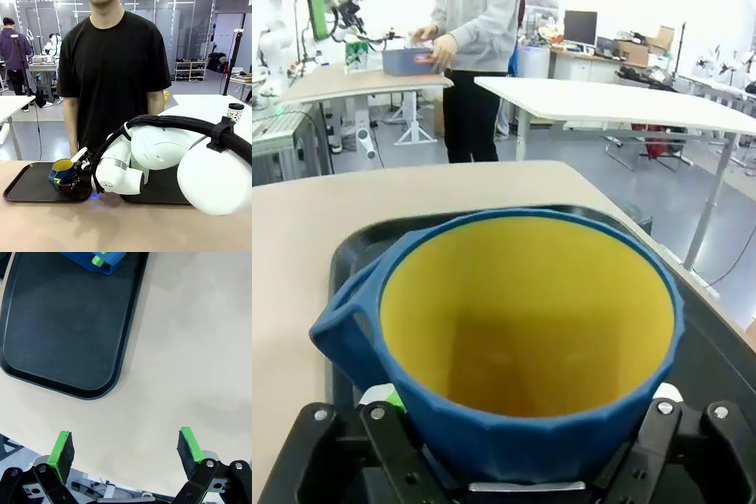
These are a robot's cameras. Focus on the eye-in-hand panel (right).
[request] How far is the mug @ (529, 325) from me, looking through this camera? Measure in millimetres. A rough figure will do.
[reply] 143 mm
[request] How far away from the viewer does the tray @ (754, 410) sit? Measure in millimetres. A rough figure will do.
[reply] 191 mm
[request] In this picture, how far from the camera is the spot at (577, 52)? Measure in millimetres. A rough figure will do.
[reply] 3246 mm
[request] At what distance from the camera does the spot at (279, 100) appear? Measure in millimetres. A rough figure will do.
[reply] 1002 mm
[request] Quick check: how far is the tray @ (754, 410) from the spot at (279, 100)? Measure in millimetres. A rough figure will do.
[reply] 1340 mm
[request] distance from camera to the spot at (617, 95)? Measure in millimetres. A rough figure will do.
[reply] 1196 mm
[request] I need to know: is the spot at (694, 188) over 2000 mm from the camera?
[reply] yes
